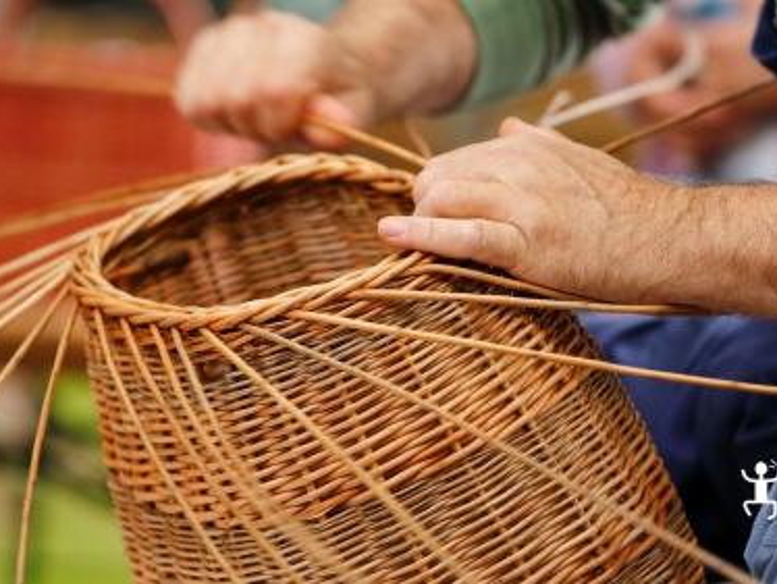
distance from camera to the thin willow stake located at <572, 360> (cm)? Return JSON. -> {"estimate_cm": 136.3}
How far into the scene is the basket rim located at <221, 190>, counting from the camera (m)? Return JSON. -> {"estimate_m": 1.516}
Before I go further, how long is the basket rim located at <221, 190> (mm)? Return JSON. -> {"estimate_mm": 215}
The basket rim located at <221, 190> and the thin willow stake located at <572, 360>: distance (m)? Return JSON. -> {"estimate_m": 0.275}
